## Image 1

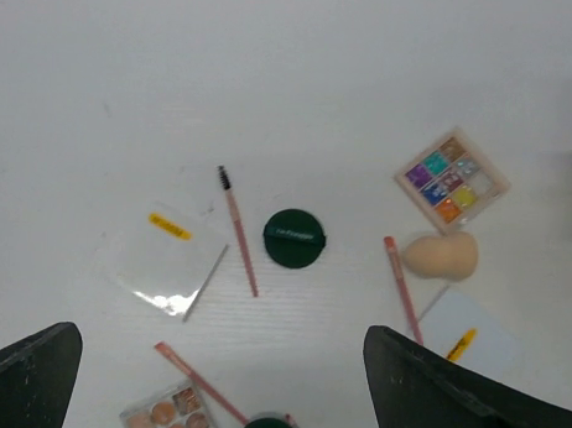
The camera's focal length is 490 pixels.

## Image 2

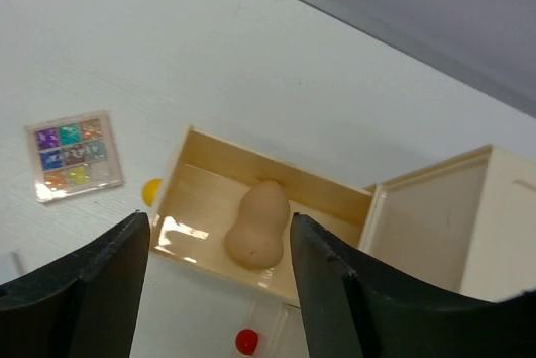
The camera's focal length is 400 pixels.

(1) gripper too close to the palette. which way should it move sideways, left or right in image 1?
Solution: left
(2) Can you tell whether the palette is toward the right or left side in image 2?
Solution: left
